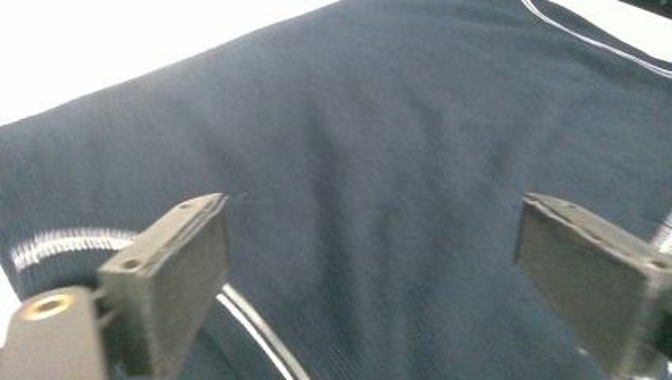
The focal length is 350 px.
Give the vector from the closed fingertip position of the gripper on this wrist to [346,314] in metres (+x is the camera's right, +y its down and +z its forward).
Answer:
(-0.005, 0.051, 0.048)

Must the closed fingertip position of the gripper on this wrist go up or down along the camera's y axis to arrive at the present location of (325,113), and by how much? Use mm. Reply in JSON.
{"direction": "up", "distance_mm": 61}

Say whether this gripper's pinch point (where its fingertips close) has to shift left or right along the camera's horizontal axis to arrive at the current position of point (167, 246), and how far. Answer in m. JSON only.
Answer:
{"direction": "left", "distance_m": 0.044}

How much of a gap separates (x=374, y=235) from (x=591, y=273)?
0.396 feet

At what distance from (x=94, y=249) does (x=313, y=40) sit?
22.3 cm

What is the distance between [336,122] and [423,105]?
0.226 ft

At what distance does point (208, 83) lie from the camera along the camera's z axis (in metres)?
0.250

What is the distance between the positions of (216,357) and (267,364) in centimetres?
2.2

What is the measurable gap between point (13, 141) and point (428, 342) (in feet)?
0.854

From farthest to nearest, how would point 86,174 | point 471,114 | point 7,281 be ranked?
point 471,114 → point 86,174 → point 7,281

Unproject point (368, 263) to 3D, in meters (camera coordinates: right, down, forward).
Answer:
(0.016, 0.038, 0.177)

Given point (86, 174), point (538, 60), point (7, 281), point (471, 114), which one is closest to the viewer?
point (7, 281)

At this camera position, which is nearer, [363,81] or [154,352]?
[154,352]

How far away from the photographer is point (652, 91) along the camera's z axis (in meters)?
0.285

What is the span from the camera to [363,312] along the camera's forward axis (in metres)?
0.162

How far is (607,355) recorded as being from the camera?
0.068 m

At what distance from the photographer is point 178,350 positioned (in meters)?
0.071

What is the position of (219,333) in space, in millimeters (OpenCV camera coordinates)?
(-52, 64, 152)

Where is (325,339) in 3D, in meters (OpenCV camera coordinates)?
(-0.005, 0.067, 0.154)

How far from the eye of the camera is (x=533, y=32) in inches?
12.95

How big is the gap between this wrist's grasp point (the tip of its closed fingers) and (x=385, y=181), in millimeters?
99

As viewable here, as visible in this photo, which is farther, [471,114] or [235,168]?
[471,114]

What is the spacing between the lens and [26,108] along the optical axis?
22.1 cm

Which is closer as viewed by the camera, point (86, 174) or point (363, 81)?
point (86, 174)

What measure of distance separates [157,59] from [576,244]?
0.946 ft

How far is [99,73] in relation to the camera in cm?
24.6

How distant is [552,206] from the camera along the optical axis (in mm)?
85
